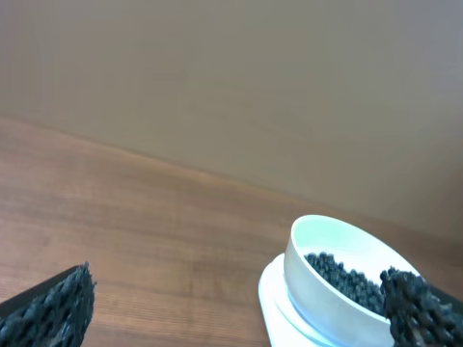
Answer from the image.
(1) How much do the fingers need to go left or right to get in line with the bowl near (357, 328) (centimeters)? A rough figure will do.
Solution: right: 10
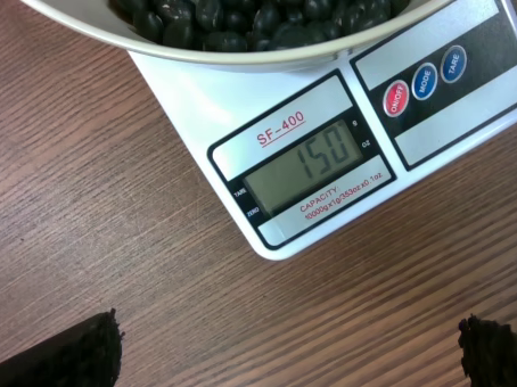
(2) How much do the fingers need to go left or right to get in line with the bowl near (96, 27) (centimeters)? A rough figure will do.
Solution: left: 4
